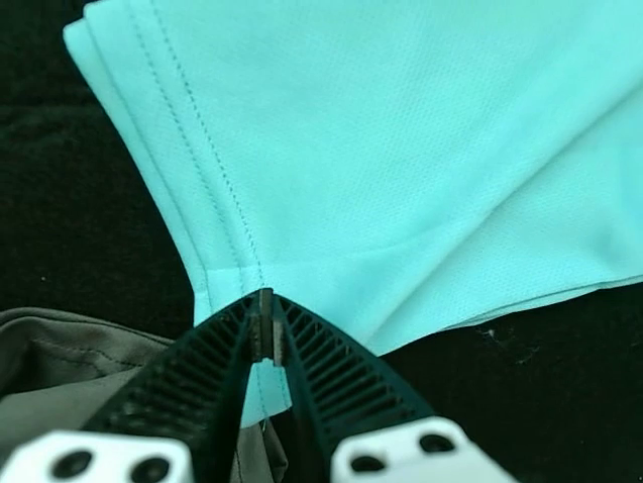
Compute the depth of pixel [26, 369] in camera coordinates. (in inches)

6.4

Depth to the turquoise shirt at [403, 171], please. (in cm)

15.0

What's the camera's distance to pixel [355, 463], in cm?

7.5

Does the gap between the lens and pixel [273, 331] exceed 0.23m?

no

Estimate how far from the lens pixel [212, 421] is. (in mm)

84

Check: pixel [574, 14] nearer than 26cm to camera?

yes

